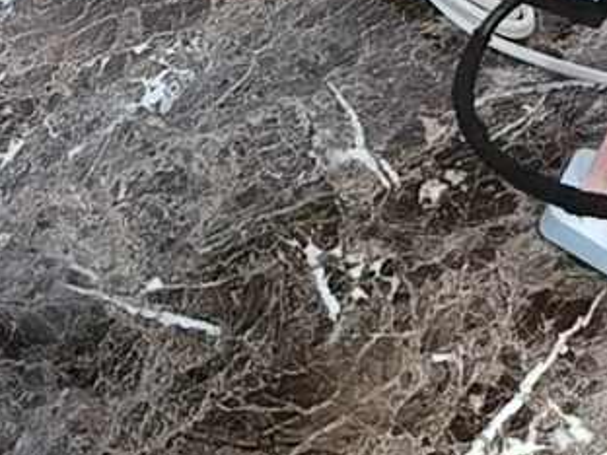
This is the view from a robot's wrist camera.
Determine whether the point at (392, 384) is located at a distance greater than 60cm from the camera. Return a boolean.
false

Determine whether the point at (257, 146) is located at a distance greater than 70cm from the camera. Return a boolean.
false

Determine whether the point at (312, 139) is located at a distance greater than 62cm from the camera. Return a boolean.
false

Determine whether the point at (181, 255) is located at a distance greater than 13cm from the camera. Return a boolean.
true

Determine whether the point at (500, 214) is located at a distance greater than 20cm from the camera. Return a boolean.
true

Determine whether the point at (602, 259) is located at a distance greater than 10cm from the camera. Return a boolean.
true

